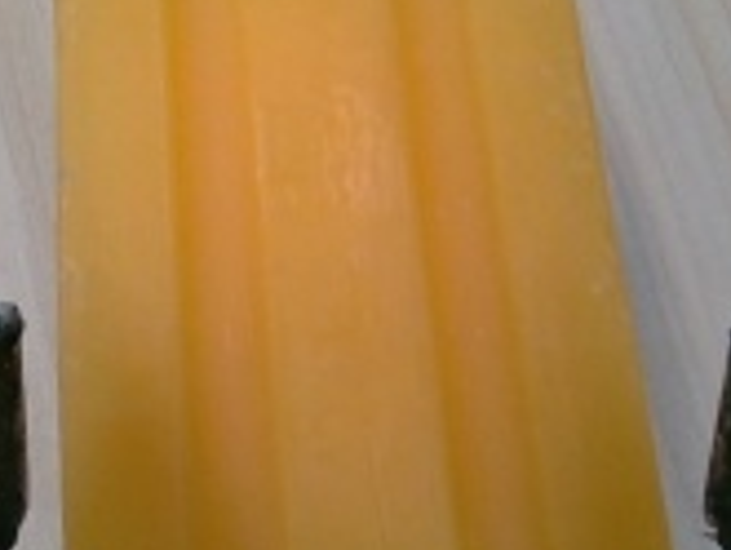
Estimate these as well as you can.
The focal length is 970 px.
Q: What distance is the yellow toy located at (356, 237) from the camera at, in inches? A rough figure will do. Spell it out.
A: Five inches.
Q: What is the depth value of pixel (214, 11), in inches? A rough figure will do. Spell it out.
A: Five inches.
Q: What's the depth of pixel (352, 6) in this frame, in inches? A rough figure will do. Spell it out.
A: Five inches.
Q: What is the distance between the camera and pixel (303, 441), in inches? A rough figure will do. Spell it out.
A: Four inches.
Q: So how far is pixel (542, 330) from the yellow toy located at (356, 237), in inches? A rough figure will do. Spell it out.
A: One inch.
